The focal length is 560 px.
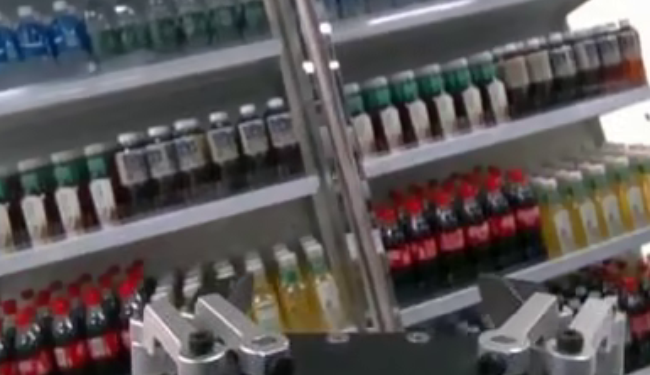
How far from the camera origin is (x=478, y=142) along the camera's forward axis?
1.374 metres

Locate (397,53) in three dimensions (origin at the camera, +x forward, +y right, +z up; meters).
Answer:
(1.650, 0.219, 0.403)

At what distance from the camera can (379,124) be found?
4.464 ft

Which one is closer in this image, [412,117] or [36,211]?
[36,211]

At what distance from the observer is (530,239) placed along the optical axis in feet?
4.635

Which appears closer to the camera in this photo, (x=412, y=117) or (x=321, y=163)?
(x=321, y=163)

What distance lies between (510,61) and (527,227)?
42.3 cm

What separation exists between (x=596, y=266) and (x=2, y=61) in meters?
1.620

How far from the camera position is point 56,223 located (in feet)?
4.087

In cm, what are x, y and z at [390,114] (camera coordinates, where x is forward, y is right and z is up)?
(135.1, 16.2, 18.0)

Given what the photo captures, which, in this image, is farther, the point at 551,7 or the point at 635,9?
the point at 635,9

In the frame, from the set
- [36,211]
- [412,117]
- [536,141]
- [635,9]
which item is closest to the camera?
[36,211]

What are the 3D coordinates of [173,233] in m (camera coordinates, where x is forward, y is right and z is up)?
(1.543, -0.415, -0.125)

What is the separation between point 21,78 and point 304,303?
826 mm

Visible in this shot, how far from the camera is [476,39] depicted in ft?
5.603

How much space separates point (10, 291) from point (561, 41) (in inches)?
62.93

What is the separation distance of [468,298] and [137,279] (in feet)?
2.565

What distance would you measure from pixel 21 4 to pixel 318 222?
3.416 ft

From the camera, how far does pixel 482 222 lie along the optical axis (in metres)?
1.373

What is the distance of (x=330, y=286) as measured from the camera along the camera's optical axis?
4.272 ft

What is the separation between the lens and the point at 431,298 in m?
1.339

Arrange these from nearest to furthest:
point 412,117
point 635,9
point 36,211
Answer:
point 36,211 < point 412,117 < point 635,9

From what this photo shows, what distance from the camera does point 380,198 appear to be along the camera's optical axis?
5.268ft
